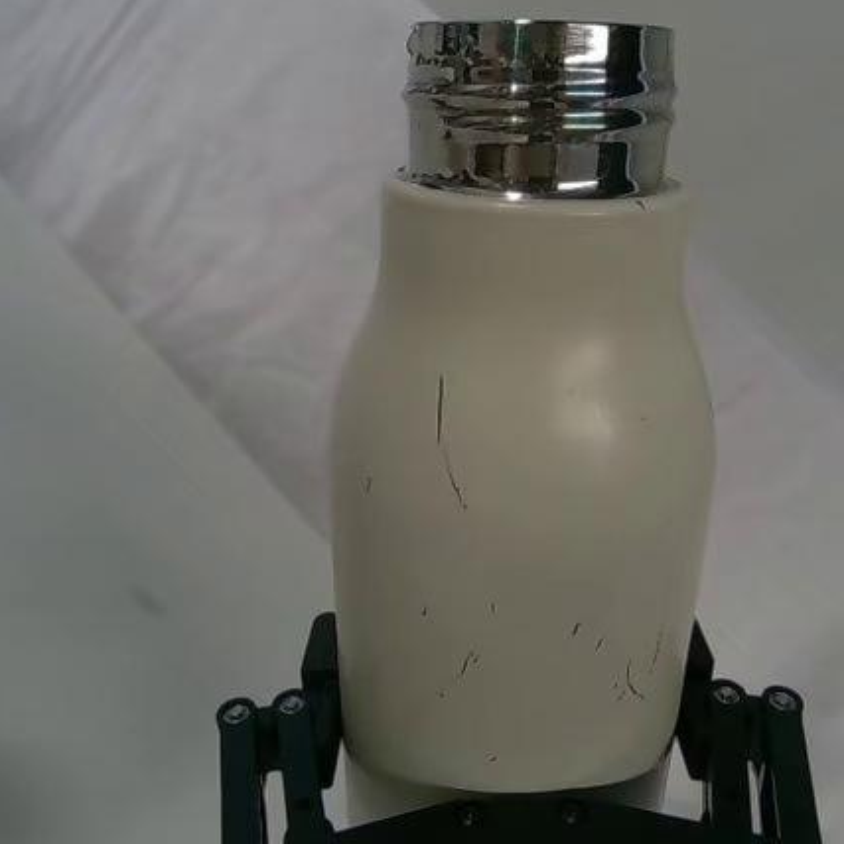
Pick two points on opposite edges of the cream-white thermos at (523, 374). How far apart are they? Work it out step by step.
True span ~ 11.9 cm
Endpoints: (523, 20), (523, 791)
Apparent span = 791 - 20 = 771 px
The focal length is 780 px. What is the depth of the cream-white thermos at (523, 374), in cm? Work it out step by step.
Depth = focal length * true span / apparent span = 780 * 11.9 / 771 = 12.0 cm
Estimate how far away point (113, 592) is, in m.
0.363
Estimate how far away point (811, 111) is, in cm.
70.5
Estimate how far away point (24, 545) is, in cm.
34.7
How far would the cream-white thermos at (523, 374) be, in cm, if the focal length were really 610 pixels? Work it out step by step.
Depth = focal length * true span / apparent span = 610 * 11.9 / 771 = 9.4 cm
